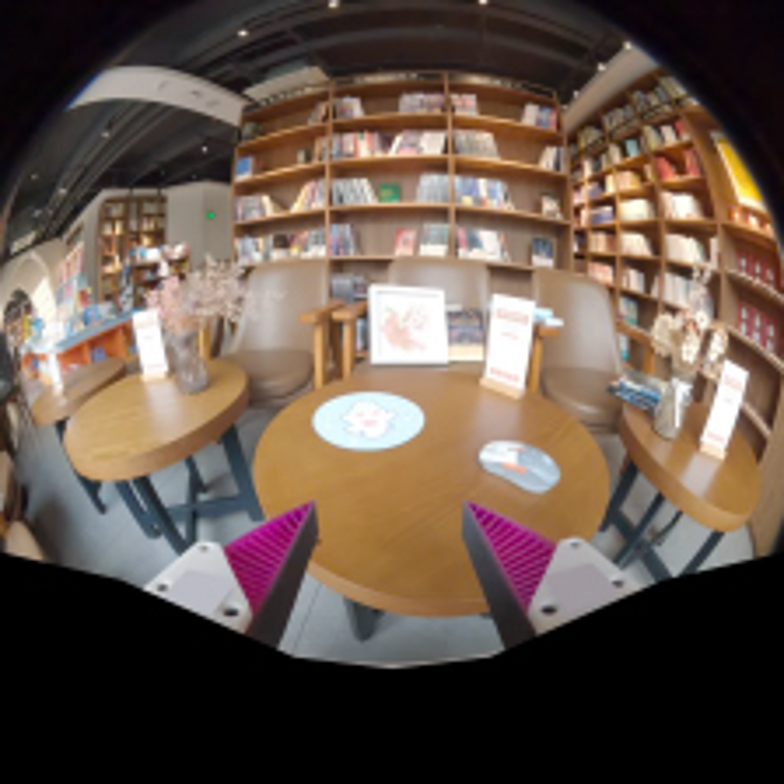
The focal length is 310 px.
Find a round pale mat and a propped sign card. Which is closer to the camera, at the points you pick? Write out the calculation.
Round pale mat: at (369, 421), depth ~ 54.0 cm
Propped sign card: at (411, 330), depth ~ 110.8 cm
Compare the depths: 54.0 < 110.8
Closer to the camera: round pale mat
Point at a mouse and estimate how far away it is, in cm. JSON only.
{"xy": [519, 463], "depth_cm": 38.7}
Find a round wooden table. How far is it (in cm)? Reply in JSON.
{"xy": [351, 509], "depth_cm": 34.8}
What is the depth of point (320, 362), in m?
1.079
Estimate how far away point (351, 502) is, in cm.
36.0
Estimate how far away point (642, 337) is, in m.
1.011
